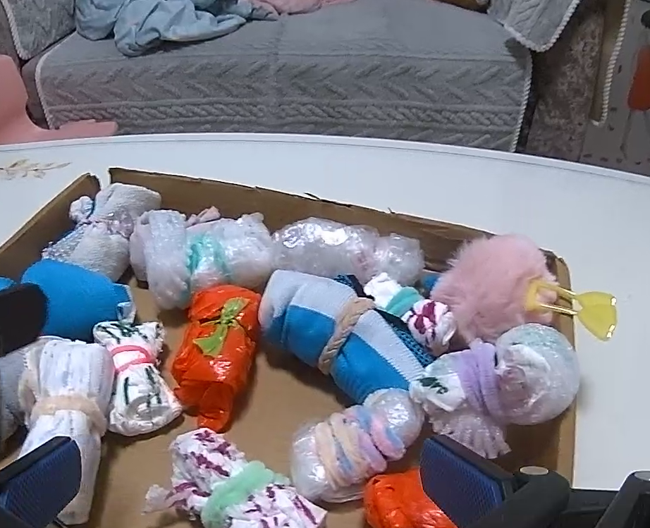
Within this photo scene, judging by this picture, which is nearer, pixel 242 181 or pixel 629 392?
pixel 629 392

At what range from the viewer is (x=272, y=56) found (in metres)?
1.082

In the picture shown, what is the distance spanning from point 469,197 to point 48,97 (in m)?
1.100

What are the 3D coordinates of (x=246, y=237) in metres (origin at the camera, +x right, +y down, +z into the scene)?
(-0.042, -0.014, 0.278)

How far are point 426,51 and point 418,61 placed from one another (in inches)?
1.32

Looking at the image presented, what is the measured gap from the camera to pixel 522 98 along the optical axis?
3.597ft

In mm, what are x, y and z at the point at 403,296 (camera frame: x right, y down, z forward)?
(36, 14, 239)

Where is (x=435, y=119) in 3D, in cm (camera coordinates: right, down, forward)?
(25.4, -32.8, 114.3)

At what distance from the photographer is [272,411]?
0.252m

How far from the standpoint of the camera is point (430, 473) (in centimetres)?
11.5

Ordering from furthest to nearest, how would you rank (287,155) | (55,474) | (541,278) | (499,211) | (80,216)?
(287,155) → (499,211) → (80,216) → (541,278) → (55,474)

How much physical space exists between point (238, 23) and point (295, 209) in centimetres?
101.6

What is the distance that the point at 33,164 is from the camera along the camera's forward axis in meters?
0.481

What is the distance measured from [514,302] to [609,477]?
0.113 m

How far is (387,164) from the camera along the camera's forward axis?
46.3 cm

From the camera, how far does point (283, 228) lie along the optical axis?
0.297 m

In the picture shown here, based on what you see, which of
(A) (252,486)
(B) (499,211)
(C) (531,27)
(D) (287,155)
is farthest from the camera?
(C) (531,27)

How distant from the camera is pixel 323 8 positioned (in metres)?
1.282

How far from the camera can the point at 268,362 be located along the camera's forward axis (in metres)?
0.277

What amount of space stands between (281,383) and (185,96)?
1.007 meters

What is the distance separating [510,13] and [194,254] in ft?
3.535

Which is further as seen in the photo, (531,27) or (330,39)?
(330,39)

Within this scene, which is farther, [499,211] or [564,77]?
[564,77]
